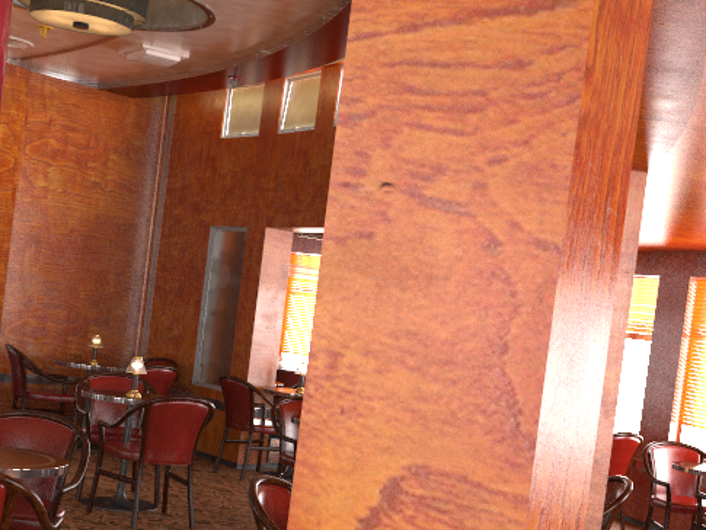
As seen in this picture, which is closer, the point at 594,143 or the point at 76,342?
the point at 594,143

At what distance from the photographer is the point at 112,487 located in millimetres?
9111

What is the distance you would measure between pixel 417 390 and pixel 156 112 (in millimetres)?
11422

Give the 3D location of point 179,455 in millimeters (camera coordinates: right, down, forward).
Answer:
(-1040, 1144, 7766)

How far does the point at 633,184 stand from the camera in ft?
15.1

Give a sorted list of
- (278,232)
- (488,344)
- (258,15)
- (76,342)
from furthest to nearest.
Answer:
(76,342) > (278,232) > (258,15) > (488,344)

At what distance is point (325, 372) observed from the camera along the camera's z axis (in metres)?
1.40

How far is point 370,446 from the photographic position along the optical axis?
1374mm

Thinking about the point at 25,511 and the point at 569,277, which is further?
the point at 25,511

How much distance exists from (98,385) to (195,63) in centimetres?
280

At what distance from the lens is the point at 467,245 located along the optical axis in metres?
1.35

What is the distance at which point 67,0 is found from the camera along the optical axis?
8.16 metres

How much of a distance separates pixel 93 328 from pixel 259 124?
2525mm

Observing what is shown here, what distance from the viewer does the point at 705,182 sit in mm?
6117

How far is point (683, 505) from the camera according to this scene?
27.3 feet

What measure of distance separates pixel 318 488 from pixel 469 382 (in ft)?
0.68

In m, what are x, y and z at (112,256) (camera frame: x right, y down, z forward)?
(-2.23, -0.06, 12.24)

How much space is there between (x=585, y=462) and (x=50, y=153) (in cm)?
1060

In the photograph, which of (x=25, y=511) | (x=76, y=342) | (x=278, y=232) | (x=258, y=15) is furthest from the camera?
(x=76, y=342)

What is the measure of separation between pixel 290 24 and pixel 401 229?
284 inches

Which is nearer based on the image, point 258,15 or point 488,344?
point 488,344

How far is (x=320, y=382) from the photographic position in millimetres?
1402

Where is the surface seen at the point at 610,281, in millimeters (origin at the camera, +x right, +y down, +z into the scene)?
(320, 21, 1589)
